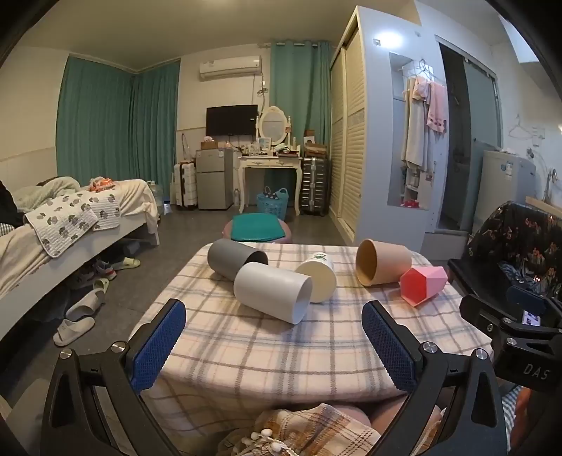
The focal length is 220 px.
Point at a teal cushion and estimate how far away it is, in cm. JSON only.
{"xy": [258, 227], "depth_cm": 79.6}
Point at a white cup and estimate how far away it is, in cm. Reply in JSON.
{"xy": [280, 293], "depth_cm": 27.1}
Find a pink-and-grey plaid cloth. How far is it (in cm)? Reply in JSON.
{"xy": [237, 363], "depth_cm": 22.5}
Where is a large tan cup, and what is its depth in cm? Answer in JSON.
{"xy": [379, 262], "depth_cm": 33.3}
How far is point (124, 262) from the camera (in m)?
1.309
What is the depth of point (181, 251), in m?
1.642
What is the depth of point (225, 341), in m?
0.258
